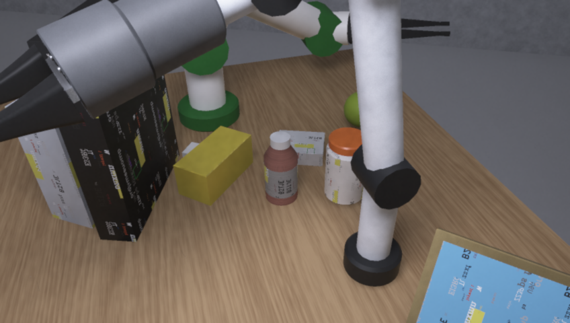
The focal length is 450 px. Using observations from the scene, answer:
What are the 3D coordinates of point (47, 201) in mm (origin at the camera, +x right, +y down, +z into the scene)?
(-354, 60, 669)

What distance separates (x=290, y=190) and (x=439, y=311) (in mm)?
315

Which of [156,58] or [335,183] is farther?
[335,183]

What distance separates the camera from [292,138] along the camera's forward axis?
0.808 meters

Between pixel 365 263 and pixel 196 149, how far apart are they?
0.329 meters

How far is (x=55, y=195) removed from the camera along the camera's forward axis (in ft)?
2.138

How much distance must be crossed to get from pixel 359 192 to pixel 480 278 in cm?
29.6

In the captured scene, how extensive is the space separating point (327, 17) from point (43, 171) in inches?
24.62

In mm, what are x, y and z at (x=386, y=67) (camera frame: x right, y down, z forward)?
(91, -84, 402)

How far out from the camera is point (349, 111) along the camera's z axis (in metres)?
0.852

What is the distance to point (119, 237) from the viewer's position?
0.643 metres

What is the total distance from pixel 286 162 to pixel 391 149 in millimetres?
224

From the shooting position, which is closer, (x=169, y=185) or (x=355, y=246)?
(x=355, y=246)

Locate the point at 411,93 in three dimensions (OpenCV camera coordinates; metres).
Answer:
(0.770, -0.414, 2.726)

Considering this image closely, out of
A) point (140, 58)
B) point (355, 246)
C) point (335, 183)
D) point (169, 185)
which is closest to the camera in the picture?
point (140, 58)

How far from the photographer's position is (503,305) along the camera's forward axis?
0.400 metres

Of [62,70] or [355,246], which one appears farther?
[355,246]

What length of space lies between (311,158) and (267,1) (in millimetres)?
394

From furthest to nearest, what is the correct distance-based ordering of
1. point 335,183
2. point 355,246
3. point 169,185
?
point 169,185
point 335,183
point 355,246

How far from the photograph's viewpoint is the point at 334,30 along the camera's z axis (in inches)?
38.33

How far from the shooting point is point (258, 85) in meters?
1.034

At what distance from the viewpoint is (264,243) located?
2.100ft

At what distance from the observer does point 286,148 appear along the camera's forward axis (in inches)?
25.77
